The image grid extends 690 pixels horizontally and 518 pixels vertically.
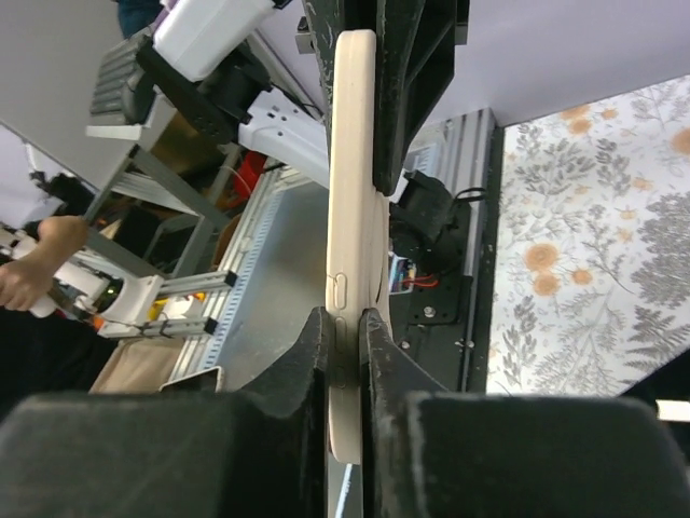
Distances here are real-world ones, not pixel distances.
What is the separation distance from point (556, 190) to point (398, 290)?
0.831 feet

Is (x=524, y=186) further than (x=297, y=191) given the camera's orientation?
No

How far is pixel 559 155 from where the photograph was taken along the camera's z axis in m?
0.59

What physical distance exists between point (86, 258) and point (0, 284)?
1333 mm

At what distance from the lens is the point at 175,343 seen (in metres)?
0.94

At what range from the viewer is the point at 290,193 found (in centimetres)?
95.0

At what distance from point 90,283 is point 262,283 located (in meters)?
0.43

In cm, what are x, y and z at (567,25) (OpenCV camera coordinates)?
(30.7, -33.4, 58.6)

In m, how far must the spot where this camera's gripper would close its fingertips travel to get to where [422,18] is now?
0.12

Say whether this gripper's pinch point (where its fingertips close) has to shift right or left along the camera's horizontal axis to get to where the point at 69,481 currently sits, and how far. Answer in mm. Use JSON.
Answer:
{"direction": "left", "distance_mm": 18}

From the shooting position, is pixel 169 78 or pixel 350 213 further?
pixel 169 78

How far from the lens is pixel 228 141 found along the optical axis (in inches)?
18.70

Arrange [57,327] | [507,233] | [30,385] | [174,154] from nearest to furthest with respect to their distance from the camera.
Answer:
[507,233] → [30,385] → [57,327] → [174,154]

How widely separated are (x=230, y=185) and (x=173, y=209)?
0.40 metres

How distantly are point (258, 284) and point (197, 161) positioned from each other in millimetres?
2607

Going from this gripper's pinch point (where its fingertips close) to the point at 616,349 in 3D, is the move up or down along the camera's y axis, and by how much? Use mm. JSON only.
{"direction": "down", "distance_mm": 66}

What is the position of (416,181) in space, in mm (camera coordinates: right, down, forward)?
(79, -96, 496)

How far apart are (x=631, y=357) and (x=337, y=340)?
392mm

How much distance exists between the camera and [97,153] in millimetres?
1977

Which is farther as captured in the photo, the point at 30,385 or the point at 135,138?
the point at 30,385

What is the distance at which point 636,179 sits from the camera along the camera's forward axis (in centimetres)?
50.4

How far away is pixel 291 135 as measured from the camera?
464 mm

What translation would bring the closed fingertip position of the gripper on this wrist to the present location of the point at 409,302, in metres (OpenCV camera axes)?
(0.086, 0.035, 0.443)

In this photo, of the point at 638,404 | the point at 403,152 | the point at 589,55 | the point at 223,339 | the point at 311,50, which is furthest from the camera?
the point at 223,339

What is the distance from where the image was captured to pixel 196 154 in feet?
10.11

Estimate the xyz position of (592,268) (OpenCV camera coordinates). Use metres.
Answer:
(0.276, 0.005, 0.476)

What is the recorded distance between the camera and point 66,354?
3.122 ft
